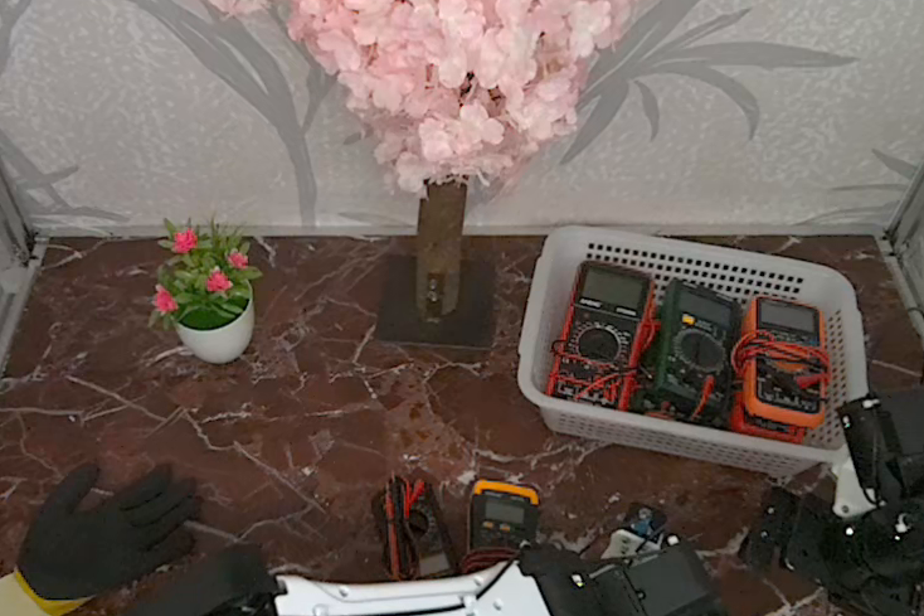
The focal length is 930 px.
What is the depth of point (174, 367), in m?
1.10
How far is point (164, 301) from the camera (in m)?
1.00
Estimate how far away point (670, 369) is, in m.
1.00
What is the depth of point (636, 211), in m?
1.25
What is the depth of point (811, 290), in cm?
105.9
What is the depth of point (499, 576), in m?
0.57
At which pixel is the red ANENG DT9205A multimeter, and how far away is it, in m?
(603, 352), 1.001 m
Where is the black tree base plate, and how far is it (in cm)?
(473, 316), 115.5 cm
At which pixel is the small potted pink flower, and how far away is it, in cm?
(208, 275), 100.8 cm
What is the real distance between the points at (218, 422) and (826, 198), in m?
0.84
